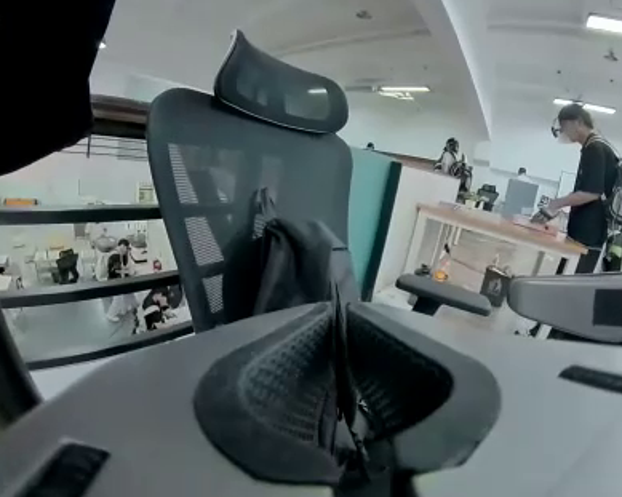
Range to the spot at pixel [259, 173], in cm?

Roughly 44.3cm.

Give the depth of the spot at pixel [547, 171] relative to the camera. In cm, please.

Its depth is about 328.7cm.

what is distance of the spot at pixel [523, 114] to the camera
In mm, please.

It's roughly 3204mm from the lens.

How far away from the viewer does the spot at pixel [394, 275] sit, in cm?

That's 145.6cm.

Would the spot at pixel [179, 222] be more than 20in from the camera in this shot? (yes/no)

No

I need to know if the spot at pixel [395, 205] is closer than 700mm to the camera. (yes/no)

No

